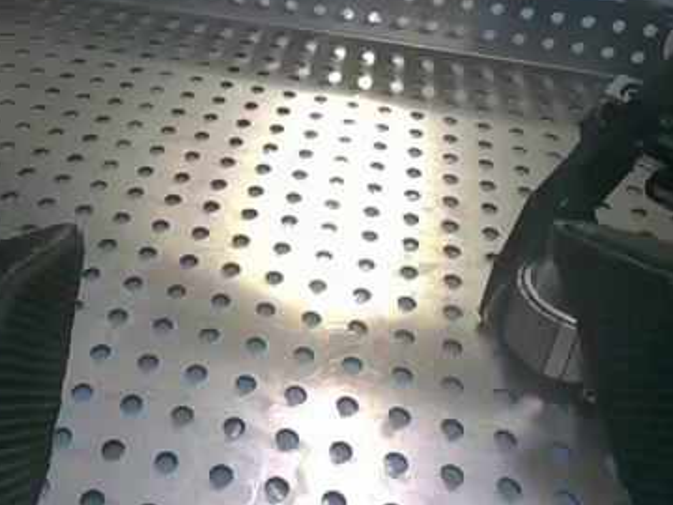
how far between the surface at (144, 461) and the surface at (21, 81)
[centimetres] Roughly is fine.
20 cm
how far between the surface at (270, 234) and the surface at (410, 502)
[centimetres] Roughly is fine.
10 cm
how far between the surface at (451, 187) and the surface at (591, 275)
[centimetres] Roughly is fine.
20 cm
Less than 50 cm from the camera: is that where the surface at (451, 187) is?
yes
